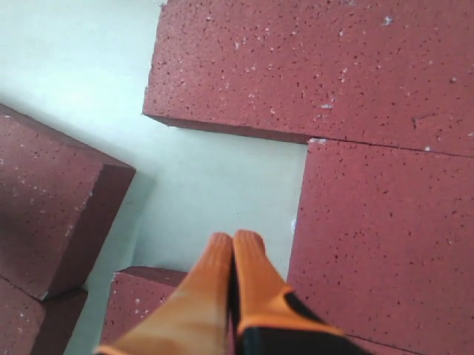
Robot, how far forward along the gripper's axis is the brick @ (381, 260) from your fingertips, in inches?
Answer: That'd be 3.4 inches.
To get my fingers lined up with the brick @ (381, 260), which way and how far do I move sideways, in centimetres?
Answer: 9.0 centimetres to the right, roughly.
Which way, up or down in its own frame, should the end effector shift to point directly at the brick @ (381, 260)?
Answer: You'd move down.
